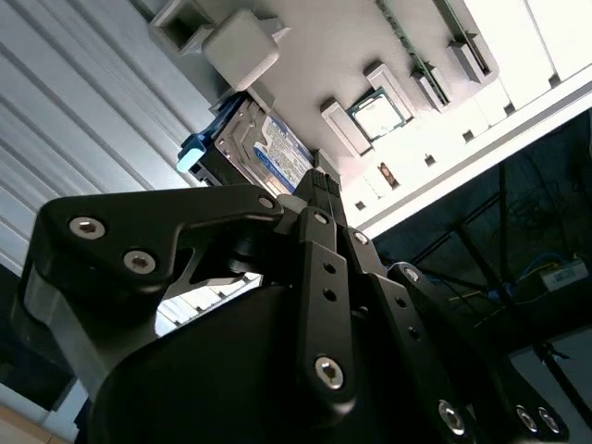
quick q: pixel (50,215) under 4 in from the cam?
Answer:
yes
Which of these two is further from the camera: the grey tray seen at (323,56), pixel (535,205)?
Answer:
pixel (535,205)
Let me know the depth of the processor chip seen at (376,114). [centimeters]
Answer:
31.3
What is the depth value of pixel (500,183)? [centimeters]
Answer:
110.8
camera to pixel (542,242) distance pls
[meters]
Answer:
1.316
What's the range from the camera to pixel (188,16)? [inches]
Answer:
11.0
